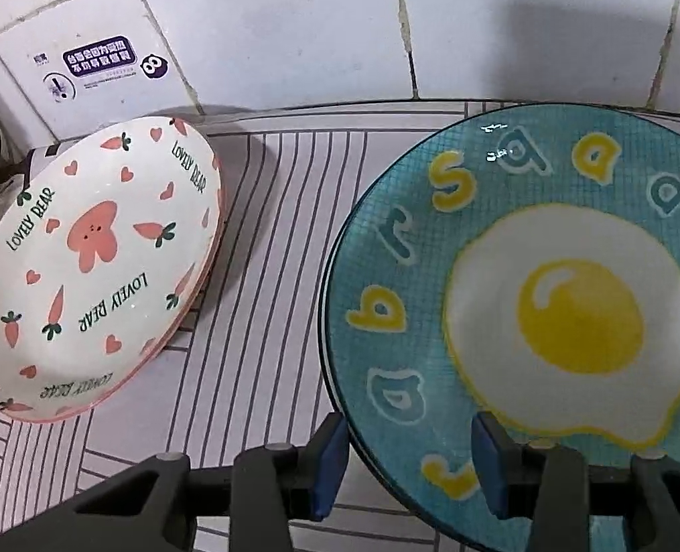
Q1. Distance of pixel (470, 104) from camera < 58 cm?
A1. yes

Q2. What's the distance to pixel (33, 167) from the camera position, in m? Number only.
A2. 0.359

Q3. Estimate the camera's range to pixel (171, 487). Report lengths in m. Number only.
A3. 0.083

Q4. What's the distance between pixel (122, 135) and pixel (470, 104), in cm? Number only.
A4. 23.5

